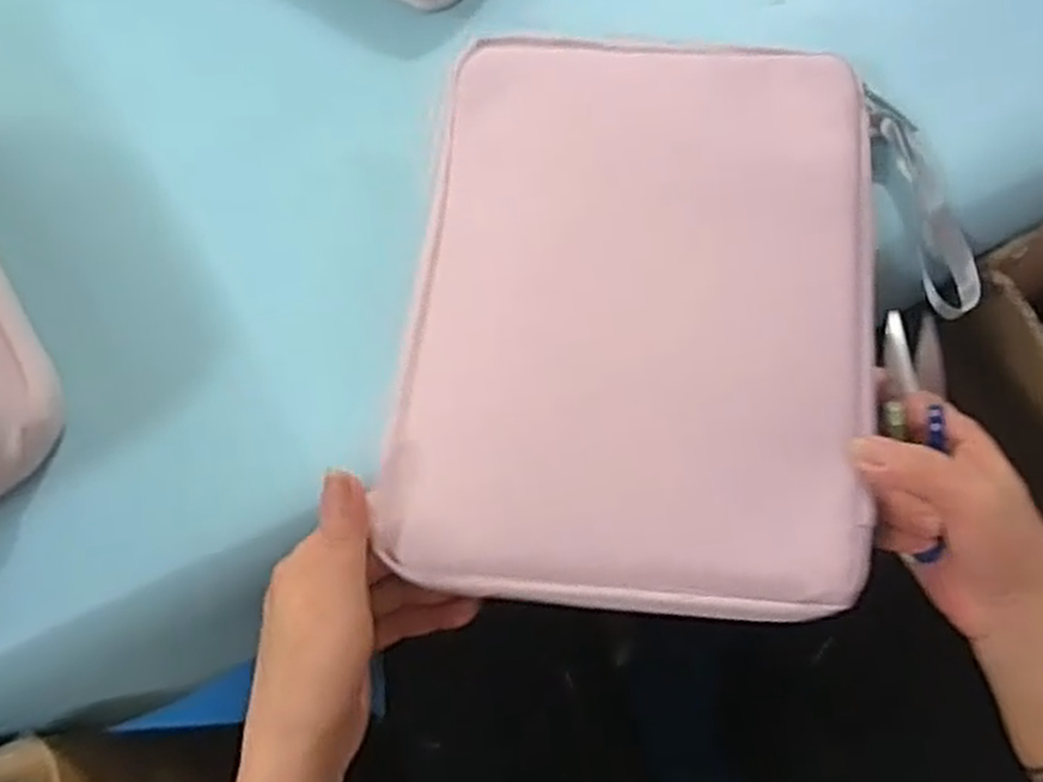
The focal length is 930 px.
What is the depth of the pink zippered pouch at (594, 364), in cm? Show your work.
Edge pixels: (623, 45), (623, 611)
True size ≈ 27.4 cm
Apparent size = 611 - 45 = 566 px
Depth = focal length · true size / apparent size = 930 · 27.4 / 566 = 45.0 cm
